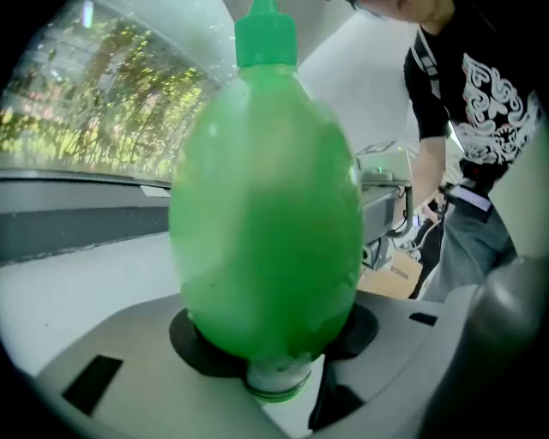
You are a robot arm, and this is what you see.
I want to know how far the surface at x=165, y=231 is from the surface at x=156, y=187. Measure in centimetres. Roughly is fine. Tell me briefly.
Answer: Close to 8 cm.
How far does the camera sit from the surface at x=156, y=187 (centimetres)? Roughly is fine. Answer in a sentence.
Answer: It's roughly 18 cm from the lens.
How far into the scene is the surface at x=165, y=231, counting from the camera (centimetres)? Roughly is fine. Tell me briefly.
Answer: About 17 cm from the camera.
How much distance separates the camera from the surface at x=159, y=183 (centimetres)? Roughly is fine. Answer in a sentence.
Answer: I'd say 19 cm.
